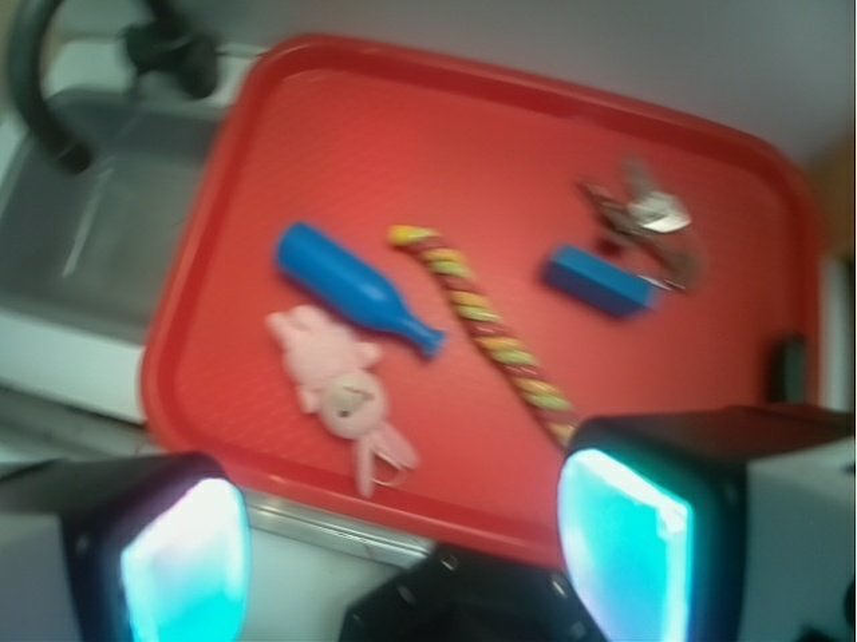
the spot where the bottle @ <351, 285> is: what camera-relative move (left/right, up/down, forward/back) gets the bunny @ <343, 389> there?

0.2 centimetres to the right, 5.5 centimetres up, 1.5 centimetres forward

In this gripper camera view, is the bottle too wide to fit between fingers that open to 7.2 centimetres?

No

